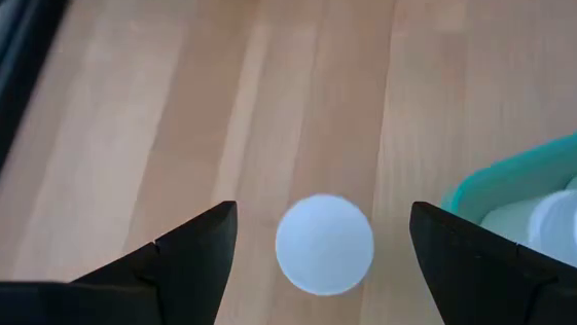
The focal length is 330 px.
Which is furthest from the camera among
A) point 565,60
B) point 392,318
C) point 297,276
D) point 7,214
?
point 7,214

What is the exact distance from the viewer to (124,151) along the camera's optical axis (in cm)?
22.2

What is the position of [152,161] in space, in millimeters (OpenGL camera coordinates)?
(-88, 0, -217)

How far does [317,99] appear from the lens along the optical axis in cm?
21.3

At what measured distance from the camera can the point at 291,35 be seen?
0.229 meters

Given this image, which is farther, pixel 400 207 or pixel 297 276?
pixel 400 207

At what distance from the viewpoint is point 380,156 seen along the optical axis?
198 mm

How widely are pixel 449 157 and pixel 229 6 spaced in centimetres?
18.4

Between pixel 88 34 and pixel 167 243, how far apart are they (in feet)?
0.803

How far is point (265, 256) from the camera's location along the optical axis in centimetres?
19.1

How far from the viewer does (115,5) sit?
25.7cm

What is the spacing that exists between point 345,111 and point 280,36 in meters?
0.072

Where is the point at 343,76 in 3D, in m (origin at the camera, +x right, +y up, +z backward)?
(0.035, 0.056, -0.215)

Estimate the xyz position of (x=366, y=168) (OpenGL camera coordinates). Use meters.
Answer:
(0.046, -0.003, -0.197)

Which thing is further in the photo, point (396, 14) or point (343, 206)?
point (396, 14)

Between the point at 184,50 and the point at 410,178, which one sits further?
the point at 184,50

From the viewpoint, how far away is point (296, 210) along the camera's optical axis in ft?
0.416

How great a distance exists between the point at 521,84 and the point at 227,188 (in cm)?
19.1

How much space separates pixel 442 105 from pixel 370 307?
0.125 meters

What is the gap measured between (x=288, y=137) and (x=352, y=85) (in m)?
0.053

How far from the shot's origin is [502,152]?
0.189 metres

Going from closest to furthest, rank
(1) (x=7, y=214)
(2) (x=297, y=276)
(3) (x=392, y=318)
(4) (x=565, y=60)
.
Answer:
(2) (x=297, y=276) → (3) (x=392, y=318) → (4) (x=565, y=60) → (1) (x=7, y=214)

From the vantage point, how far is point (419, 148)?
196 millimetres
